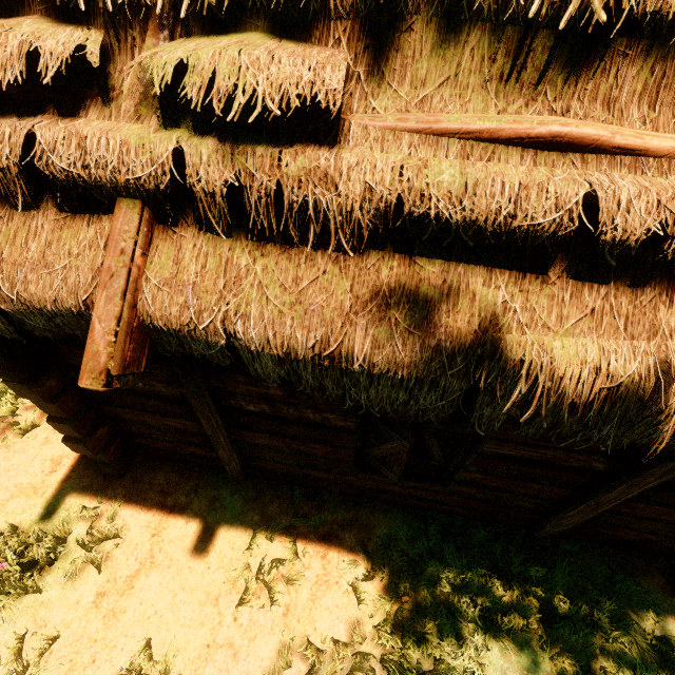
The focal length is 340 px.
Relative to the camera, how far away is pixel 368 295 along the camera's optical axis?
184 cm

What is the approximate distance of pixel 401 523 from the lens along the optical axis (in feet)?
14.5

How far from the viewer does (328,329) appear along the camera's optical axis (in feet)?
6.07

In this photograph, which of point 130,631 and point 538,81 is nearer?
point 538,81

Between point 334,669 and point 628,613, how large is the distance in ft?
11.2

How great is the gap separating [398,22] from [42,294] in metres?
2.49

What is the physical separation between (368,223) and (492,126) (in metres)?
0.78

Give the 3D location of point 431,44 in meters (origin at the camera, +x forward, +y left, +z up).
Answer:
(1.79, -0.50, 1.55)

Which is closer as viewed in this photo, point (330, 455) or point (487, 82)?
point (487, 82)

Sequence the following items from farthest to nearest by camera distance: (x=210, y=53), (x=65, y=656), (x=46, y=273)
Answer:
(x=65, y=656) > (x=46, y=273) > (x=210, y=53)

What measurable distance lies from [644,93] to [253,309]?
232cm

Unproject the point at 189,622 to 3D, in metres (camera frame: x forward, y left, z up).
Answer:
(3.68, 1.61, -3.11)

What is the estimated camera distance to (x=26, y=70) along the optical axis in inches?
79.6

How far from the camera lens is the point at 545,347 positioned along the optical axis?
67.6 inches

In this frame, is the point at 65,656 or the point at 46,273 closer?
the point at 46,273

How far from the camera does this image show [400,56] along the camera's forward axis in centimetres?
182

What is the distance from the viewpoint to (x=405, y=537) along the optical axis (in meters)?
4.29

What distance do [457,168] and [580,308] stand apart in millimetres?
963

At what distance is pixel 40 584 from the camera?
12.6 ft

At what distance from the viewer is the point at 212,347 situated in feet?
6.64

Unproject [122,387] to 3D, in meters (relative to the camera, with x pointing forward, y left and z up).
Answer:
(1.95, 1.24, -0.29)

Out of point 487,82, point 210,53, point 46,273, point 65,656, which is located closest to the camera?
point 210,53

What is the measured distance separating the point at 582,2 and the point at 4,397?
7891 millimetres
